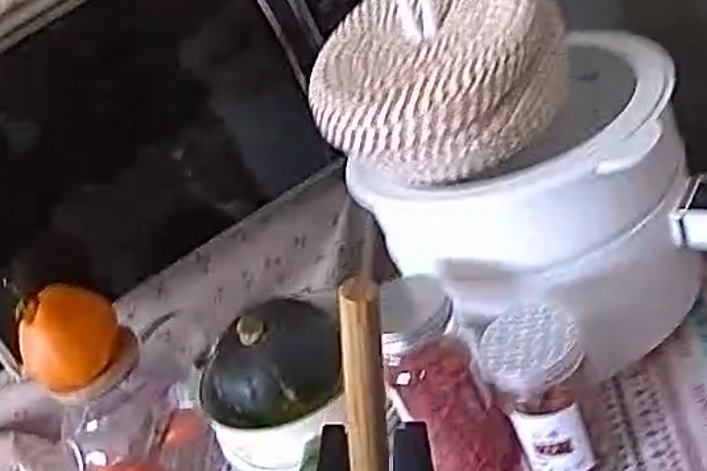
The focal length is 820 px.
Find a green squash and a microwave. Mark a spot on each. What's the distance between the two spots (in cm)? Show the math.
Green squash: at (275, 360), depth ≈ 56.5 cm
Microwave: at (128, 116), depth ≈ 63.3 cm
Difference across the image ≈ 22.7 cm
Depth difference = 63.3 - 56.5 = 6.8 cm
Total distance = √(difference across the image² + depth difference²) = √(22.7² + 6.8²) = 23.7 cm
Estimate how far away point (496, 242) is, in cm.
48.7
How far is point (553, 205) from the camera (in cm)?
46.7
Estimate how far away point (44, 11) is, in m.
0.577
